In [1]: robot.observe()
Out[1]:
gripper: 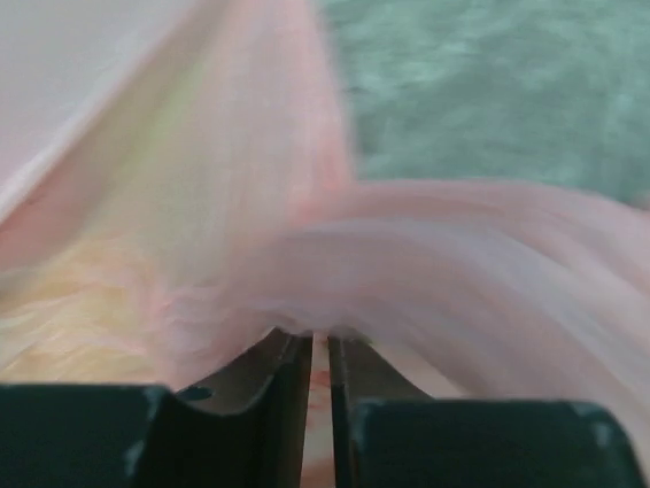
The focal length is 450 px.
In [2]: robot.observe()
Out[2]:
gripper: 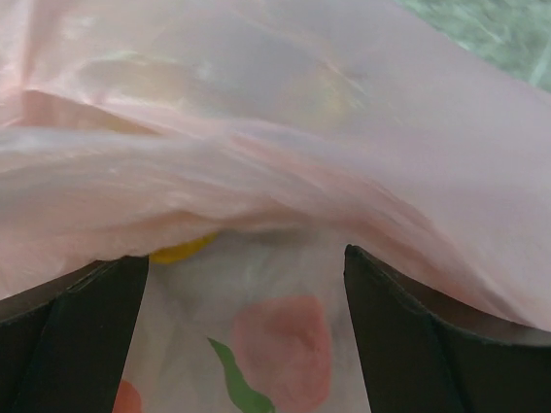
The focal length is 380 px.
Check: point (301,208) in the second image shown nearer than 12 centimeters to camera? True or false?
false
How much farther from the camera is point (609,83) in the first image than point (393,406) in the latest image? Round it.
27 centimeters
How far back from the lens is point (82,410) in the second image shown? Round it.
9 centimeters
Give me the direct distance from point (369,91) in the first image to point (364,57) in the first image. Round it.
2 centimeters
